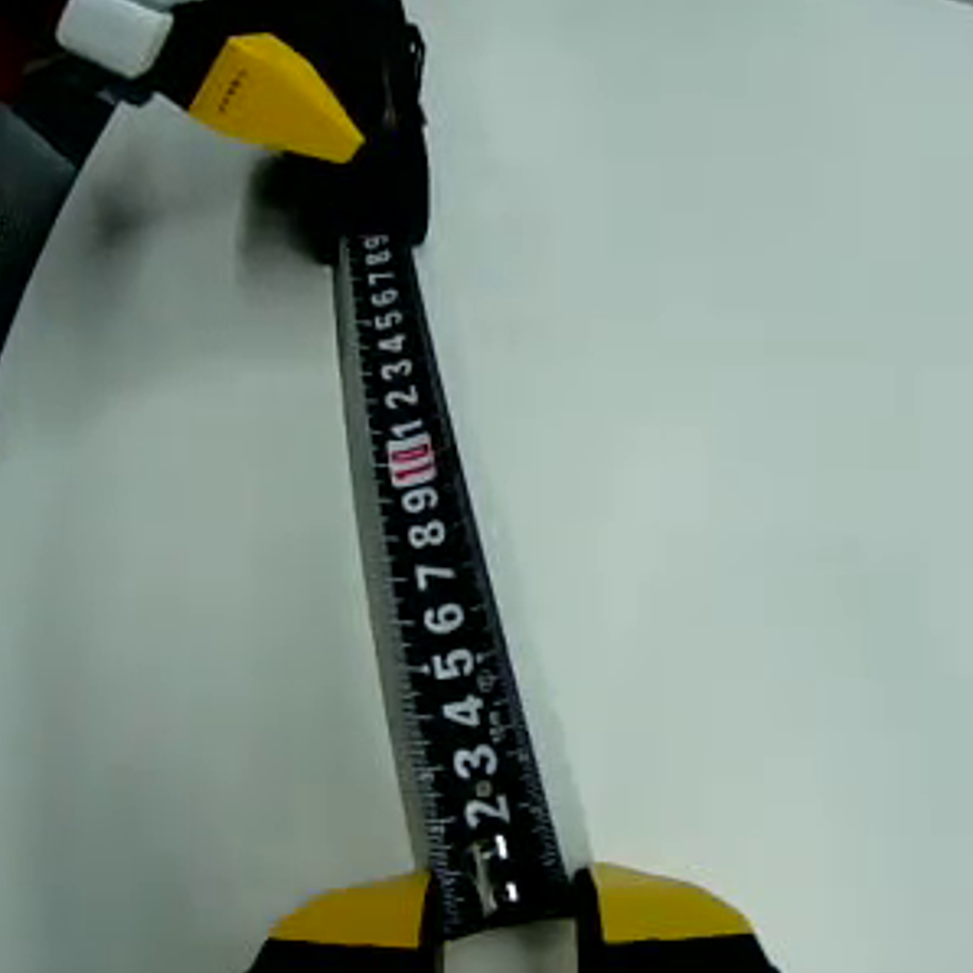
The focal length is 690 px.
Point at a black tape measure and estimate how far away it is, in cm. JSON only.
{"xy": [455, 716], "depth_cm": 12.6}
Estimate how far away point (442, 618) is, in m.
0.136
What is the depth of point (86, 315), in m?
0.208
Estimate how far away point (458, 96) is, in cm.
26.8
